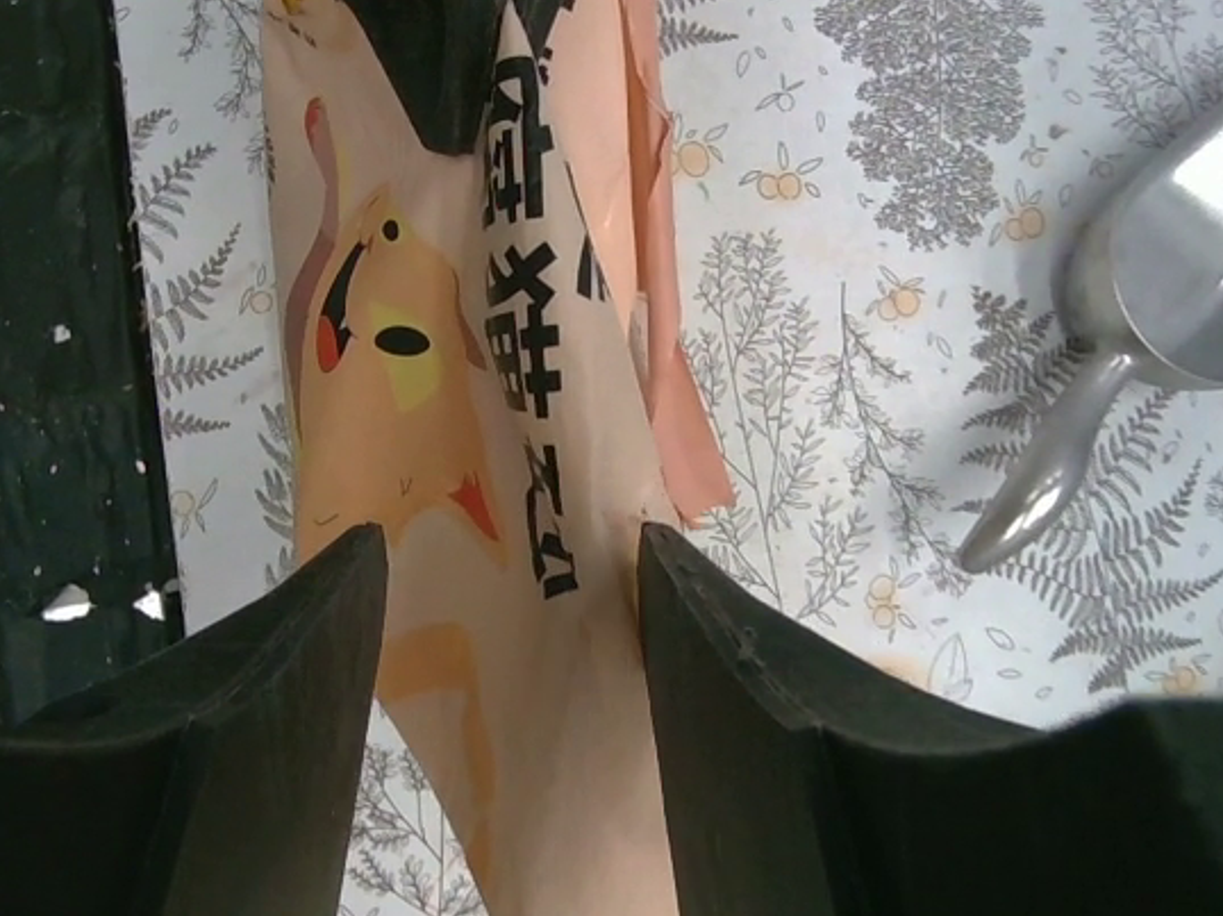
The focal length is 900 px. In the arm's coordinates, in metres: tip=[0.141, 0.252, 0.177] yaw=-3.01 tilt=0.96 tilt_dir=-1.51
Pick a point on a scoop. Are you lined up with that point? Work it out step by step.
Scoop: at (1151, 285)
Spot straight below the gripper: (503, 542)
Error right in the picture ≈ 0.258 m
Error up in the picture ≈ 0.091 m
Picture right, in the arm's axes = (cos(yaw), sin(yaw)) = (cos(-3.01), sin(-3.01)) = (-0.991, -0.131)
Picture up, in the arm's axes = (-sin(yaw), cos(yaw)) = (0.131, -0.991)
Move = error right × picture right + error up × picture up = 0.258 × (-0.991, -0.131) + 0.091 × (0.131, -0.991) = (-0.244, -0.124) m
New position = tip + move = (0.141, 0.252) + (-0.244, -0.124) = (-0.103, 0.128) m
Length of the move = √((-0.244)² + (-0.124)²) = 0.274 m
Lined up (within 0.02 m)? 0.274 ≥ 0.02, so no
